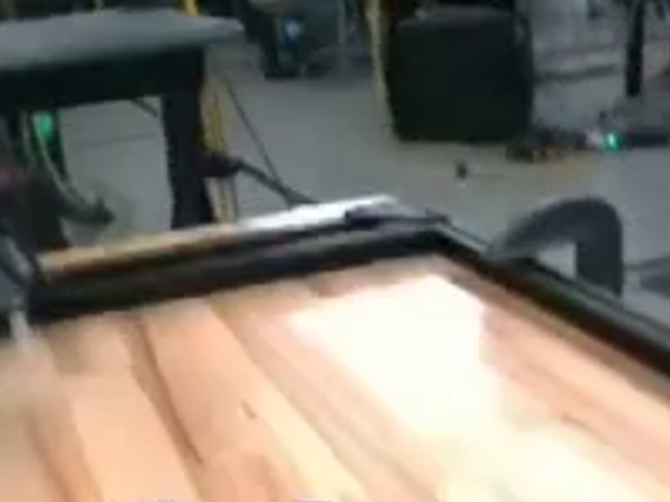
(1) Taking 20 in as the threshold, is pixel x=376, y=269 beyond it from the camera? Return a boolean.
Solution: true
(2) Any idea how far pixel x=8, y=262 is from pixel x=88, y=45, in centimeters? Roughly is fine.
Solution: Close to 48 cm.
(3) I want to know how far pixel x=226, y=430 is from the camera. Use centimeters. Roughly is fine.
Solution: It's 55 cm away.
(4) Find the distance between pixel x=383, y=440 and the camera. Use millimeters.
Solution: I'd say 529 mm.
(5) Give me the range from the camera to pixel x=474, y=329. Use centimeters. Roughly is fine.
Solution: The depth is 66 cm.
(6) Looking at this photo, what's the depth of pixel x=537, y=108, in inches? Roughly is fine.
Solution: The depth is 179 in.
